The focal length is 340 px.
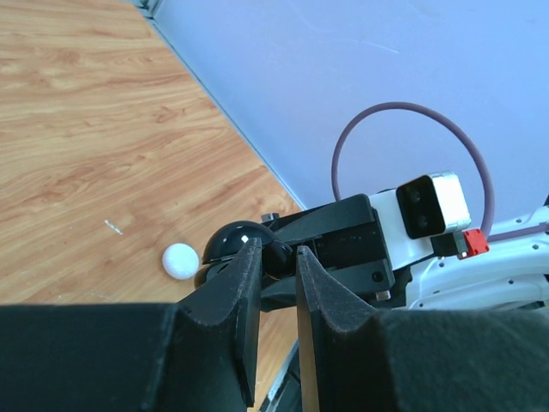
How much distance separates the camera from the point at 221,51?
2.531ft

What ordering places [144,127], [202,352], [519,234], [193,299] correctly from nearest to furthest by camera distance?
1. [202,352]
2. [193,299]
3. [519,234]
4. [144,127]

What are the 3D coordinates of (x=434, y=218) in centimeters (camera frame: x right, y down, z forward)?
(10.4, 0.6, 22.3)

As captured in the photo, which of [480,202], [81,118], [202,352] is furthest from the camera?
[480,202]

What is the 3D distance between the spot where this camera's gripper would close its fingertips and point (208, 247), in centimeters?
5.2

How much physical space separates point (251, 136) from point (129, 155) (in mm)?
382

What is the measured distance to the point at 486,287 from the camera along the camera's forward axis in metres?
0.400

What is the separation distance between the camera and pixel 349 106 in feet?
2.318

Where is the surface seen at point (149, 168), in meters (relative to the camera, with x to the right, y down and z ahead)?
(-0.197, -0.061, 0.507)

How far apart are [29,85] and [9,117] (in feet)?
0.224

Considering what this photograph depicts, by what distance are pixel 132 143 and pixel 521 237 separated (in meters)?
0.522

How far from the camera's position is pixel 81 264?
36.8 cm

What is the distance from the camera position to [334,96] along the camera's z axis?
2.334 feet

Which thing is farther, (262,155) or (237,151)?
(262,155)

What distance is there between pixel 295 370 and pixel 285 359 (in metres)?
0.025

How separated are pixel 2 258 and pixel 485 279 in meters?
0.508

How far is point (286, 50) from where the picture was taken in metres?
0.712

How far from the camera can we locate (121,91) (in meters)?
0.550

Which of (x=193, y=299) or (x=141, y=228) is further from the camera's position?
(x=141, y=228)

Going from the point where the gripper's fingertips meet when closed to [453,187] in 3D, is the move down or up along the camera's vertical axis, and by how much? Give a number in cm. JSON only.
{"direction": "up", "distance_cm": 3.3}

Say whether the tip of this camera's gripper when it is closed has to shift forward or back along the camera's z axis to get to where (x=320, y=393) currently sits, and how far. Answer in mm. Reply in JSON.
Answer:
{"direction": "back", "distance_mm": 89}

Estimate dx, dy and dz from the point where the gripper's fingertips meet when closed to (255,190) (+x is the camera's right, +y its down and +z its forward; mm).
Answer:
(-48, -54, 510)

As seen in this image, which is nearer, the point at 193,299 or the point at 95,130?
the point at 193,299

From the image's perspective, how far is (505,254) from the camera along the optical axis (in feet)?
1.137

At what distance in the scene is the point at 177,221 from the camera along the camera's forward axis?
0.492m

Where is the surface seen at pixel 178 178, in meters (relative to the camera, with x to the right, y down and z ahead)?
(-0.162, -0.050, 0.538)

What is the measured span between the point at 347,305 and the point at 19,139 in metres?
0.463
